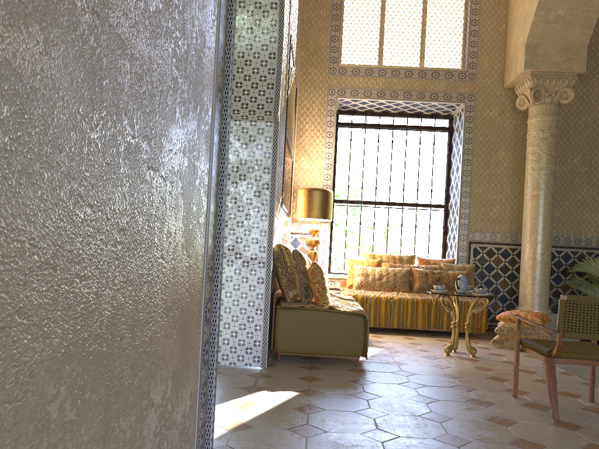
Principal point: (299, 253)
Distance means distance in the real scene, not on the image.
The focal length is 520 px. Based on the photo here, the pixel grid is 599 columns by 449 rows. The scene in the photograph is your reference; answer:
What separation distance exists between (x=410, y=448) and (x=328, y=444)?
644mm

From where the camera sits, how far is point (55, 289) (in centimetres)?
119

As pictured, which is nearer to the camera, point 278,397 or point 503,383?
point 278,397

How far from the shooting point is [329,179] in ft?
37.7

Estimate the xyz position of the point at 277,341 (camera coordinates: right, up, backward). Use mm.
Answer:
(-292, -1167, -6888)

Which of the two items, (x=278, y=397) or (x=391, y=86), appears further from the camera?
(x=391, y=86)

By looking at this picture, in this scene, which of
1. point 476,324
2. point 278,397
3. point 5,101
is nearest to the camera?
point 5,101

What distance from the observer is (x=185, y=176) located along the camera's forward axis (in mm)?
2284

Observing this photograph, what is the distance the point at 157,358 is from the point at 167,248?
430mm

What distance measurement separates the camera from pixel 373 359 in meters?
7.49

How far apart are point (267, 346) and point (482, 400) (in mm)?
2584

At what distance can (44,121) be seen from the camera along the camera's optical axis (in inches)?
43.6

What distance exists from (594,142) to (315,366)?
861 centimetres

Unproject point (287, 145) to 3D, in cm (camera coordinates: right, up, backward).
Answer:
(-21, 187, -893)

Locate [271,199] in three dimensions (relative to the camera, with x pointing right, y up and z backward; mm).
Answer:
(-348, 682, -6494)

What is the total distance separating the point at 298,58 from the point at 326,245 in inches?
157

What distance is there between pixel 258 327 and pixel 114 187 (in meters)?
5.14

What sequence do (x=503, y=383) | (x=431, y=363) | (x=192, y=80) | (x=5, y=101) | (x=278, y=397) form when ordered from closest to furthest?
(x=5, y=101) → (x=192, y=80) → (x=278, y=397) → (x=503, y=383) → (x=431, y=363)

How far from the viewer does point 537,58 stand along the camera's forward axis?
404 inches

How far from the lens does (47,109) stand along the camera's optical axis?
3.66 ft

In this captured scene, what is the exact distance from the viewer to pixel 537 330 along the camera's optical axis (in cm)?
893

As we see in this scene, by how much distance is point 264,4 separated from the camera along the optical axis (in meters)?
6.40
